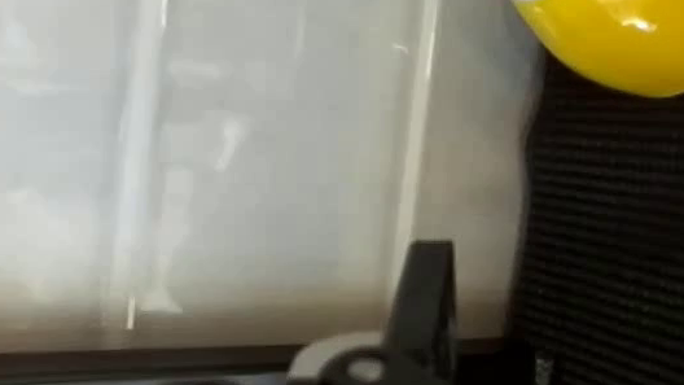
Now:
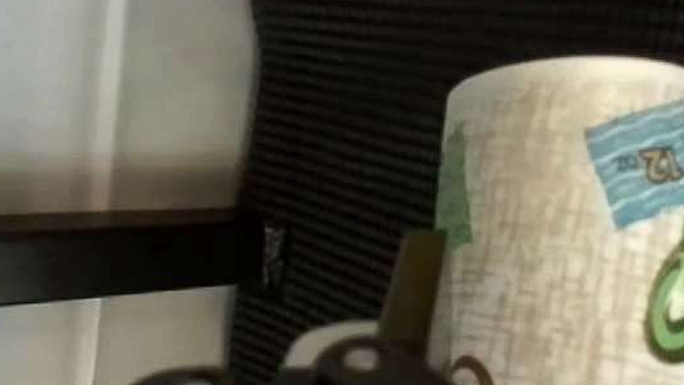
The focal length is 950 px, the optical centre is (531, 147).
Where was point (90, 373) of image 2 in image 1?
out of view
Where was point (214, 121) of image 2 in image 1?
[488, 256]
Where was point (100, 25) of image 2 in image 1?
[398, 172]
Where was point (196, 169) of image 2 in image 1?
[469, 302]
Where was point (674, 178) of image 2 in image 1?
out of view
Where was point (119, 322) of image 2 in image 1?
out of view
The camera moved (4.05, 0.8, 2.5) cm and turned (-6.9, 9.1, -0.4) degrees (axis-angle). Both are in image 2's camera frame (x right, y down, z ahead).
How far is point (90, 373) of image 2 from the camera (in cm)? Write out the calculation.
Same point in image 1: out of view, so can't triangulate
Depth ≈ 35.9 cm
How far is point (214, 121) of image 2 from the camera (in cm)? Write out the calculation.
Same point in image 1: (488, 256)
Lens distortion: small
With the camera's turn undone = (488, 256) rotated by (6.9, -9.1, 0.4) degrees = (335, 141)
Disparity in x = 335 − 214 = 121 px
Pixels from centre = 335 − 531 = -196 px
Depth = (focal length × move right − pixels from centre × move ahead) ÷ disparity = (950 × 4.05 − (-196) × 2.5) ÷ 121 = (3847.5 − (-490)) ÷ 121 = 4337.5 ÷ 121 = 35.8 cm
